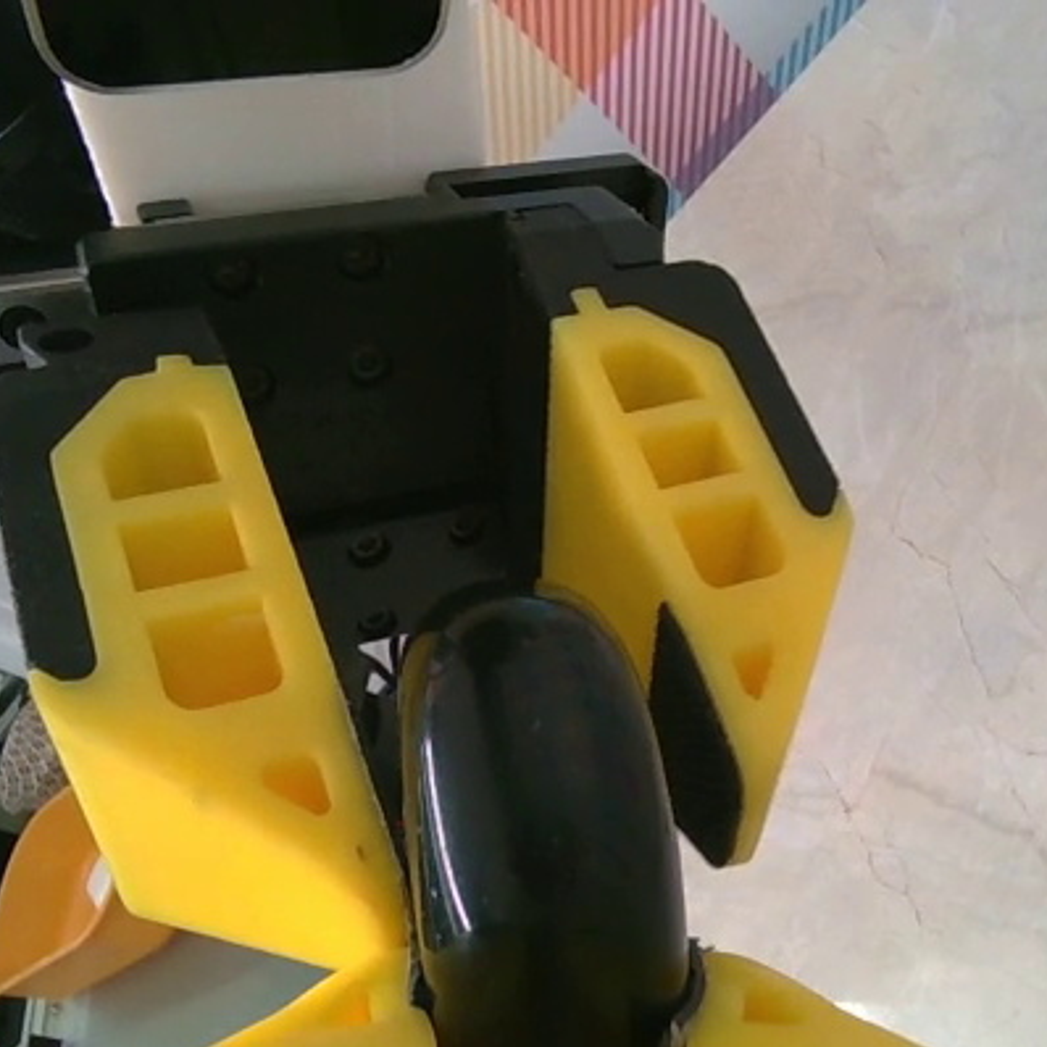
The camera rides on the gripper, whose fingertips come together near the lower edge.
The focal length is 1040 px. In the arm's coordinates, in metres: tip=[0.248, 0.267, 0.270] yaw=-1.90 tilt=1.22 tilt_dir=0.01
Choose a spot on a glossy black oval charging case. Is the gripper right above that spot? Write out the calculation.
Glossy black oval charging case: at (537, 843)
Where the gripper would land: (561, 1024)
Offset right in the image ≈ 0.018 m, ignoring height (the point only appears left of the landing spot because of the viewpoint)
Offset up in the image ≈ 0.004 m
Image right, in the arm's axes = (cos(yaw), sin(yaw)) = (cos(-1.90), sin(-1.90)) = (-0.323, -0.946)
Image up, in the arm's axes = (-sin(yaw), cos(yaw)) = (0.946, -0.323)
Move = offset right × image right + offset up × image up = 0.018 × (-0.323, -0.946) + 0.004 × (0.946, -0.323) = (-0.002, -0.018) m
Goal = tip + move = (0.248, 0.267) + (-0.002, -0.018) = (0.246, 0.249) m
Length of the move = √((-0.002)² + (-0.018)²) = 0.018 m
Lined up (within 0.02 m)? 0.018 < 0.02, so yes
